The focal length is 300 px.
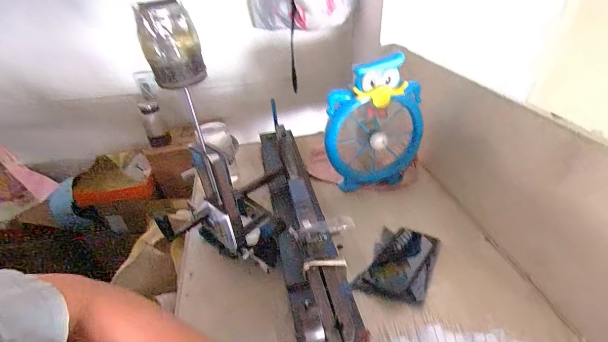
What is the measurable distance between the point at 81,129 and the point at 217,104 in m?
0.602

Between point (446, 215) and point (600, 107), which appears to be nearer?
point (446, 215)

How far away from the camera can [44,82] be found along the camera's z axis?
1.207 metres

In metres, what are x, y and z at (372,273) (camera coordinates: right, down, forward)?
(0.125, 0.188, 0.558)

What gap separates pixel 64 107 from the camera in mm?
1279

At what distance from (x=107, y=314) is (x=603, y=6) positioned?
1869mm

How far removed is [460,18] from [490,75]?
0.364 meters

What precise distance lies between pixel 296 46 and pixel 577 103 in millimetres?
1483

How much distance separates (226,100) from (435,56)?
2.868 ft

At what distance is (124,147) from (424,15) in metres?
1.338

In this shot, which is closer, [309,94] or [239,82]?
[239,82]

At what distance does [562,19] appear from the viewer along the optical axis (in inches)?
49.53

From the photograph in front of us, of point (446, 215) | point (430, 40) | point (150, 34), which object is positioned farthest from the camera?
point (430, 40)

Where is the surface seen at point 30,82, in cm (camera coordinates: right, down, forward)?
(-108.4, -35.2, 120.8)

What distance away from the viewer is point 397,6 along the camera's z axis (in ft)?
3.009

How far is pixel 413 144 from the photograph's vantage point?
72.2 cm

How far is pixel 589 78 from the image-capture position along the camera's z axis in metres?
1.447

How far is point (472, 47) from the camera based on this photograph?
123.4 cm

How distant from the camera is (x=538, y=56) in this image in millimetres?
1362

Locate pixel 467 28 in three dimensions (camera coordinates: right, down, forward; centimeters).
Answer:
(63.5, -55.3, 118.2)

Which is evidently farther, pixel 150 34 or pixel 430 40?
pixel 430 40

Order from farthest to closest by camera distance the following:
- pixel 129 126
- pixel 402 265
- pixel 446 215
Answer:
pixel 129 126 → pixel 446 215 → pixel 402 265

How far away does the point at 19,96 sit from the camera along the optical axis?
1.238m
